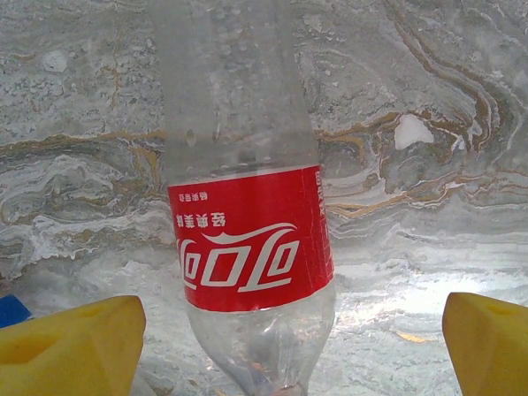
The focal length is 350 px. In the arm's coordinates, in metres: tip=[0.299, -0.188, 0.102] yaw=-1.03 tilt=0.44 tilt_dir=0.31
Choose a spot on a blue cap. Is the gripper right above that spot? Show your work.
Blue cap: pixel (14, 312)
Where the gripper would land: (284, 286)
Gap right in the image ≈ -0.109 m
Gap up in the image ≈ -0.018 m
Image right, in the arm's axes = (cos(yaw), sin(yaw)) = (cos(-1.03), sin(-1.03)) = (0.515, -0.857)
Image up, in the arm's axes = (-sin(yaw), cos(yaw)) = (0.857, 0.515)
Move = gap right × image right + gap up × image up = -0.109 × (0.515, -0.857) + (-0.018) × (0.857, 0.515) = (-0.072, 0.084) m
Goal = tip + move = (0.299, -0.188) + (-0.072, 0.084) = (0.227, -0.104) m
Distance to move = √((-0.072)² + 0.084²) = 0.111 m
Lined up (within 0.02 m)? 0.111 ≥ 0.02, so no
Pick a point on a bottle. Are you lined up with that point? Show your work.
Bottle: pixel (242, 171)
Where the gripper would land: (284, 286)
Gap right in the image ≈ -0.014 m
Gap up in the image ≈ 0.039 m
Image right, in the arm's axes = (cos(yaw), sin(yaw)) = (cos(-1.03), sin(-1.03)) = (0.515, -0.857)
Image up, in the arm's axes = (-sin(yaw), cos(yaw)) = (0.857, 0.515)
Move = gap right × image right + gap up × image up = -0.014 × (0.515, -0.857) + 0.039 × (0.857, 0.515) = (0.026, 0.032) m
Goal = tip + move = (0.299, -0.188) + (0.026, 0.032) = (0.325, -0.156) m
Distance to move = √(0.026² + 0.032²) = 0.041 m
Lined up (within 0.02 m)? 0.041 ≥ 0.02, so no
